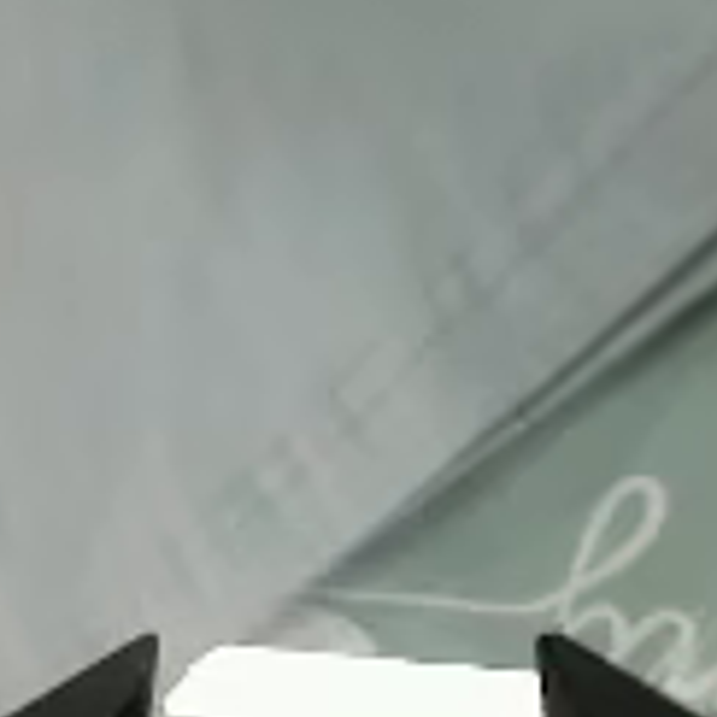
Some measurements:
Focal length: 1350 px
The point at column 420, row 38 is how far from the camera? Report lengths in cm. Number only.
19.7
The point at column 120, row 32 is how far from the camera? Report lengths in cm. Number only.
23.1
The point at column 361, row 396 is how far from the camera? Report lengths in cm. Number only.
22.6
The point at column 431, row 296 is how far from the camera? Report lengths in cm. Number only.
21.1
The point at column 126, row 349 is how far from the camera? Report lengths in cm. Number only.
25.9
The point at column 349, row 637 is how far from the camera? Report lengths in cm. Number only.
25.0
